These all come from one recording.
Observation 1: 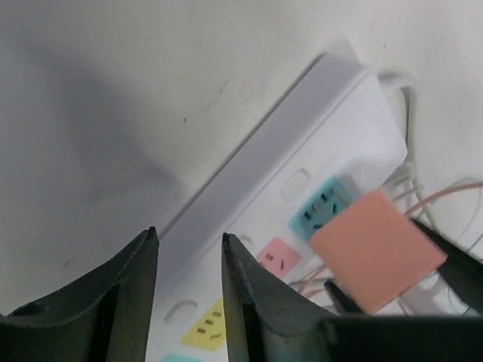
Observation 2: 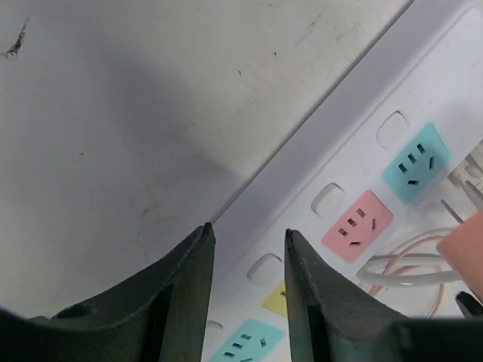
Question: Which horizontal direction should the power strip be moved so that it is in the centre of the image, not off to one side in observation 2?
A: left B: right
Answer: A

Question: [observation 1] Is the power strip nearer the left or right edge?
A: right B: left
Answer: A

